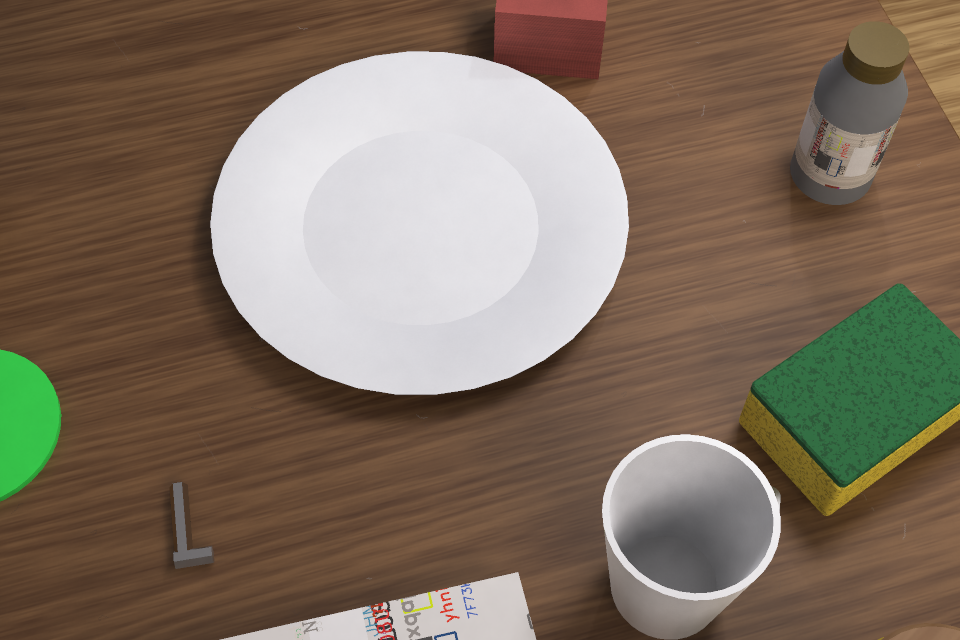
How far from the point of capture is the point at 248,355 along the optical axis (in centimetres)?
72.8

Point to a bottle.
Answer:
(852, 116)

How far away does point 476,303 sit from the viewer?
741 millimetres

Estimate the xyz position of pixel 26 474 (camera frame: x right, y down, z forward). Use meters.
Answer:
(-0.220, 0.075, 0.688)

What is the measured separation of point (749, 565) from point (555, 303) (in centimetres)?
18.2

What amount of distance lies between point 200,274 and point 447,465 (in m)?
0.172

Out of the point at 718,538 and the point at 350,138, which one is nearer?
the point at 718,538

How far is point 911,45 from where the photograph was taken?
5.619 feet

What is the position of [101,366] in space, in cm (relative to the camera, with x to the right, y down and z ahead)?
(-19.3, 2.4, 72.4)

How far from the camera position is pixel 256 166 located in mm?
772

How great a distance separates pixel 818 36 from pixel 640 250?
0.191m

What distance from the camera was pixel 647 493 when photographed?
2.100 ft

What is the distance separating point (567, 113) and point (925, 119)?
20.7 centimetres

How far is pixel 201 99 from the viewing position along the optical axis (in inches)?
32.02

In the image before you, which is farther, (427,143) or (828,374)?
(427,143)

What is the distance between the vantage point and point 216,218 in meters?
0.751

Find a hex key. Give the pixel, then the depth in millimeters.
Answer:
[184,531], 670 millimeters

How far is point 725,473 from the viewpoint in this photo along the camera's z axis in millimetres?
621

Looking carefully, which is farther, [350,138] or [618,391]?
[350,138]
